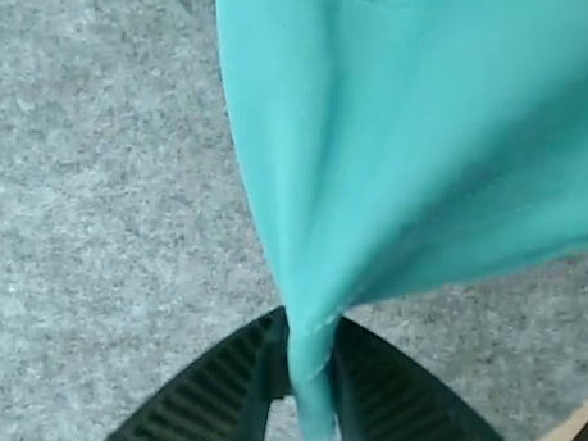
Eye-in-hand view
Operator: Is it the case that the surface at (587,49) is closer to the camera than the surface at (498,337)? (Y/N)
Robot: Y
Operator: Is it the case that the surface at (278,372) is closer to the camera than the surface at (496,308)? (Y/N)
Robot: Y
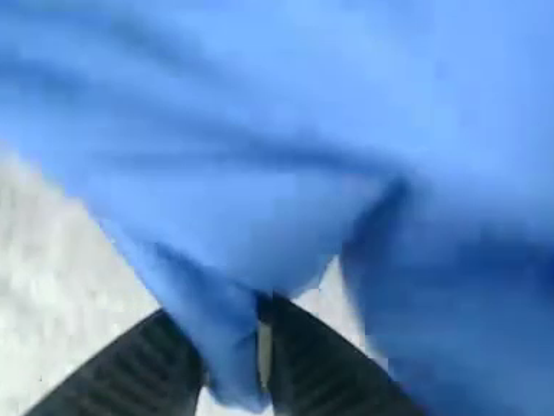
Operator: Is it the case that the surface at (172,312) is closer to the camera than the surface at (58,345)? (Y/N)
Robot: Y
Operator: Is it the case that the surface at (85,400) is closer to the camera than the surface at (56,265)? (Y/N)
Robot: Y
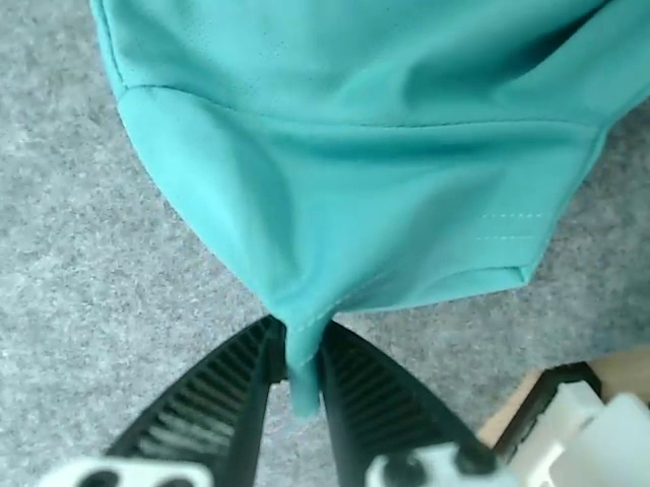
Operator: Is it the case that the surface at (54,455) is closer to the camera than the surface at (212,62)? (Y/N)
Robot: N
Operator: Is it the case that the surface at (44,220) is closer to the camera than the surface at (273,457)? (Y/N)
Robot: Y
